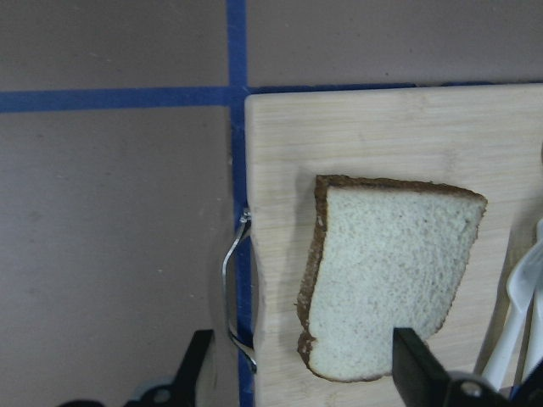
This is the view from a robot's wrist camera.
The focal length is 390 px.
Based on this photo, what's the distance between the point at (x=190, y=353) and the point at (x=207, y=188), in mm?
110
Give the depth of the point at (x=190, y=353) relative to the camera. Give it in mm.
132
how far apart the point at (x=225, y=42) and the point at (x=324, y=225)
Give it in mm.
110
which one is more distant the point at (x=93, y=390) or the point at (x=251, y=108)
point at (x=93, y=390)
i need the depth for the point at (x=207, y=188)
Give it in mm.
225
